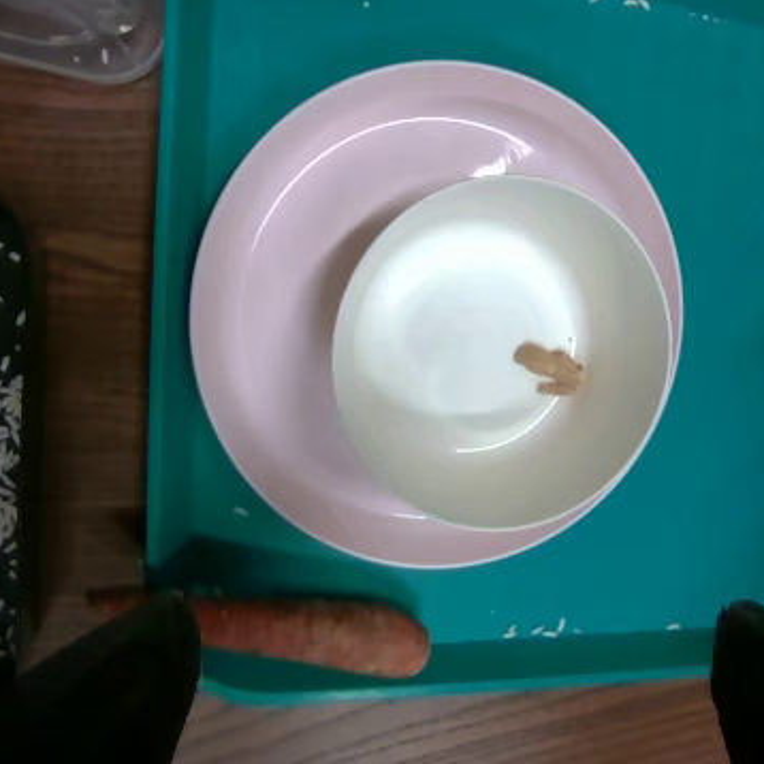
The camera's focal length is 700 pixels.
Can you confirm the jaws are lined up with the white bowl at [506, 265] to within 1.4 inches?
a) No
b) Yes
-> b
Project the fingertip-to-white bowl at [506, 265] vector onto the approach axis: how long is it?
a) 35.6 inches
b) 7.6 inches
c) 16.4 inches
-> b
